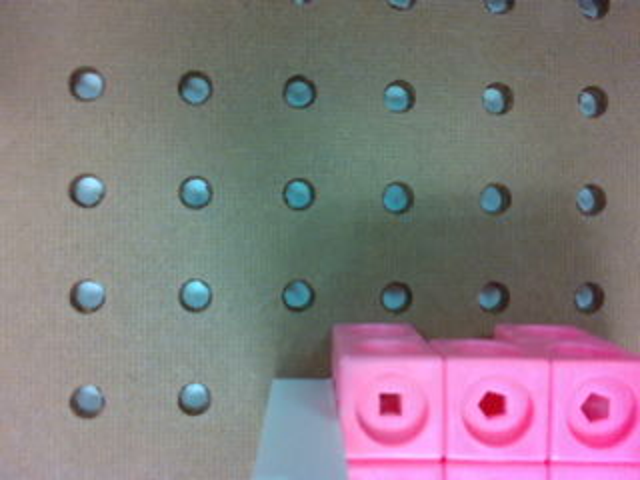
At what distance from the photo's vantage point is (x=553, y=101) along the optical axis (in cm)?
15.9

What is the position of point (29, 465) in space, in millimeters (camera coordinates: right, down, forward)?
(-70, 54, 147)

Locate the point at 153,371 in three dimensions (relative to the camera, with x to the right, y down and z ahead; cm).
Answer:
(-4.1, 3.2, 15.0)

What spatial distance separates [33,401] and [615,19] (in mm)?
174

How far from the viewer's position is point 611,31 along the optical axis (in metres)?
0.161

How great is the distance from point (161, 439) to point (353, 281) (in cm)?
6.1

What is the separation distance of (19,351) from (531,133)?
137 millimetres

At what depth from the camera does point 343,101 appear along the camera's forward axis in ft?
0.504

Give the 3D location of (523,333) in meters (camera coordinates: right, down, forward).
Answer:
(0.048, 0.022, 0.147)

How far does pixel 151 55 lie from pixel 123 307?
0.061 metres

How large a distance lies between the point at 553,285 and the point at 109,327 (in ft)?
0.367

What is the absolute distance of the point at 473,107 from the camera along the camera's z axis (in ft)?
0.515

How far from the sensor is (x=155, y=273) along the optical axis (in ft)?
0.491

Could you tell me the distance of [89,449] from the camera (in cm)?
14.9

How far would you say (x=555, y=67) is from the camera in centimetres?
15.9

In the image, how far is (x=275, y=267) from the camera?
15.2cm

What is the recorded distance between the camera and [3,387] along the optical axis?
0.146m

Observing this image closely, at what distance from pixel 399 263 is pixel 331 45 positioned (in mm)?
57
